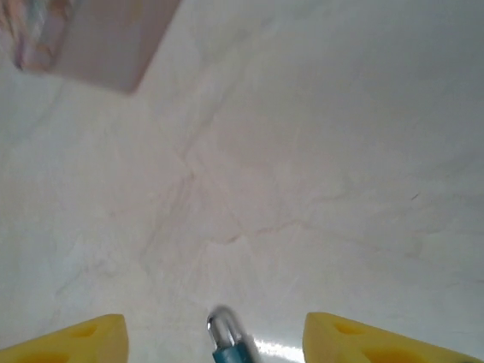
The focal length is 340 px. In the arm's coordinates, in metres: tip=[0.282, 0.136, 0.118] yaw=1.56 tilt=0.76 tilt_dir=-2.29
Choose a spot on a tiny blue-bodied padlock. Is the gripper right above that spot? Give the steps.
Tiny blue-bodied padlock: pixel (233, 357)
Spot straight below the gripper: (334, 268)
Gap right in the picture ≈ -0.061 m
Gap up in the picture ≈ -0.061 m
Picture right, in the arm's axes = (cos(yaw), sin(yaw)) = (cos(1.56), sin(1.56)) = (0.011, 1.000)
Picture up, in the arm's axes = (-sin(yaw), cos(yaw)) = (-1.000, 0.011)
Move = gap right * picture right + gap up * picture up = -0.061 * (0.011, 1.000) + (-0.061) * (-1.000, 0.011) = (0.060, -0.062) m
Target = tip + move = (0.282, 0.136) + (0.060, -0.062) = (0.342, 0.074) m
Length of the move = sqrt(0.060^2 + (-0.062)^2) = 0.086 m
Lined up (within 0.02 m)? 0.086 >= 0.02, so no
